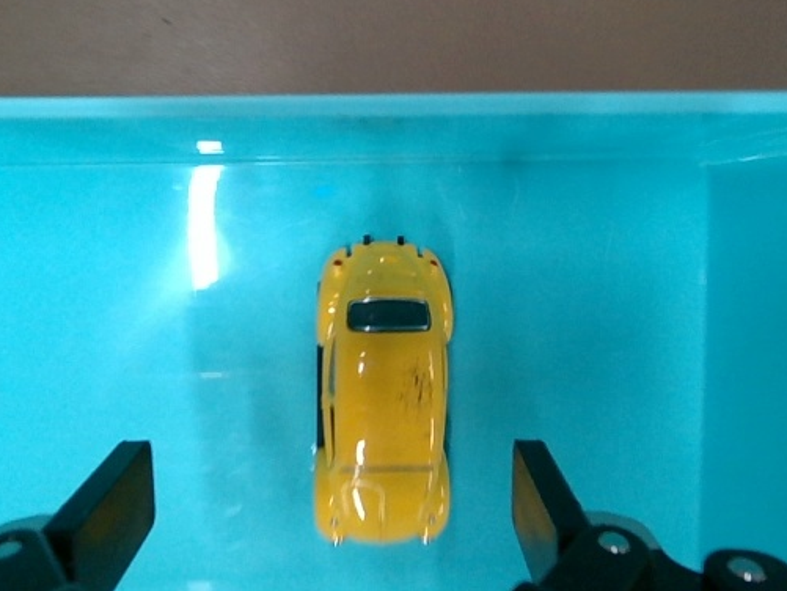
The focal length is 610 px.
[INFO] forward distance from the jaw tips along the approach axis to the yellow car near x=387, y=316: 0.021 m
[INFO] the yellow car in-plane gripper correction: 0.015 m right / 0.032 m up
